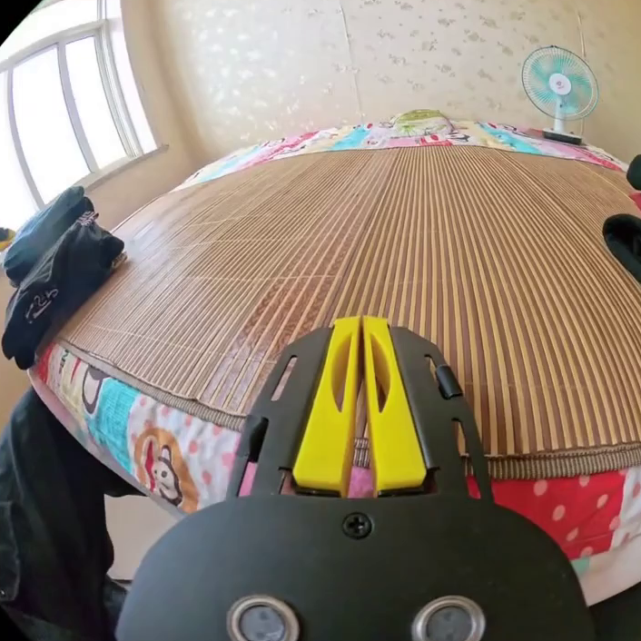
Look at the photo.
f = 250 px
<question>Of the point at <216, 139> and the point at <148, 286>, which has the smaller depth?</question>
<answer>the point at <148, 286></answer>
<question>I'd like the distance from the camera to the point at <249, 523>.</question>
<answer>0.044 m</answer>
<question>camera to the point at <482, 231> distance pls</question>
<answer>0.271 m</answer>
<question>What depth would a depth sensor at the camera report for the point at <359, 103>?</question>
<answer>1.304 m</answer>
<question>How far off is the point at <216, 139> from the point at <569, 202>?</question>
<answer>2.427 m</answer>
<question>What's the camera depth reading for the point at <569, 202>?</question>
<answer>0.292 m</answer>
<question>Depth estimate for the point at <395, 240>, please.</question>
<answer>0.297 m</answer>
